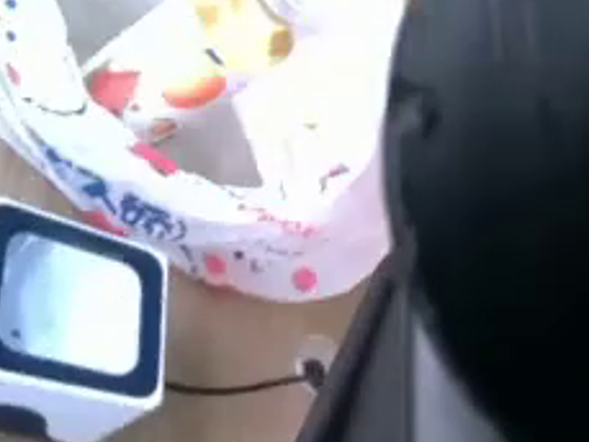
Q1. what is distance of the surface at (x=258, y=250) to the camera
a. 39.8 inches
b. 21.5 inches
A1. b.

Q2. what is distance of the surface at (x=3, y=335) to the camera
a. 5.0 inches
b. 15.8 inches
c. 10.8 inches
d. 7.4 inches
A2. b.

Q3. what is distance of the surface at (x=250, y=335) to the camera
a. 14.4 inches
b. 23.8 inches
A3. b.

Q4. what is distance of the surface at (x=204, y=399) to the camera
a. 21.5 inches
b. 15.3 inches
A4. a.

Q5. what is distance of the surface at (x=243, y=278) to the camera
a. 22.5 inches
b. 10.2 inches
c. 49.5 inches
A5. a.

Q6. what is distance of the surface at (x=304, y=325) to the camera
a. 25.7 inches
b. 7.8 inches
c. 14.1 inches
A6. a.

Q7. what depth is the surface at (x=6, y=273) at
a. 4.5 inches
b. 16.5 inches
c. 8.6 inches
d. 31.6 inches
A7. b.

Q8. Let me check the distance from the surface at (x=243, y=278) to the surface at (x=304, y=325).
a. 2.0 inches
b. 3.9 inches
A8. b.

